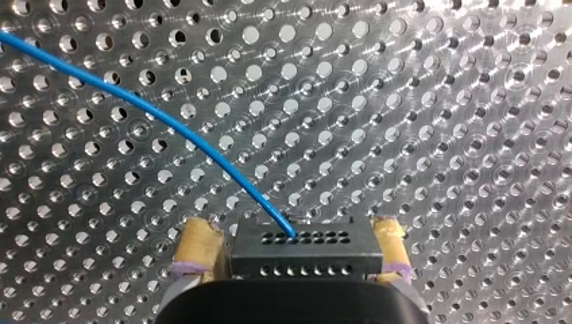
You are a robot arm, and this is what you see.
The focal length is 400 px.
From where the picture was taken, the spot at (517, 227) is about 28 cm away.
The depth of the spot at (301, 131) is 26 cm.
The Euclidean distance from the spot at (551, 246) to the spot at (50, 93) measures 34 cm.
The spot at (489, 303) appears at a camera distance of 30 cm.
